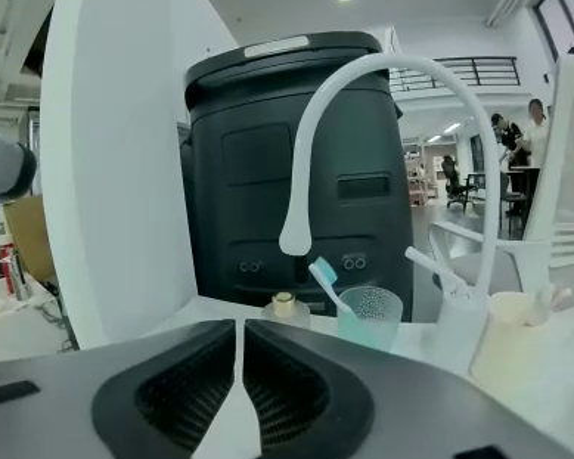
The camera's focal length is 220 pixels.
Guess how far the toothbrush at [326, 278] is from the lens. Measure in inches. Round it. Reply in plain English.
The distance between the lens and the toothbrush at [326, 278] is 9 in.
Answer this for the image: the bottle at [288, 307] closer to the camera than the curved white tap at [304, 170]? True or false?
False
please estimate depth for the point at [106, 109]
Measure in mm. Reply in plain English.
In this image, the depth of the point at [106, 109] is roughly 263 mm.
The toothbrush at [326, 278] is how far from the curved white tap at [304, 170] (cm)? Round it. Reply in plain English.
The straight-line distance between the curved white tap at [304, 170] and the toothbrush at [326, 278] is 11 cm.
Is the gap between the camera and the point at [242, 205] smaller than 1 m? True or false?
True
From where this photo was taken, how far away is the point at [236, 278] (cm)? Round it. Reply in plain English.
In camera coordinates, the point at [236, 278] has a depth of 52 cm.
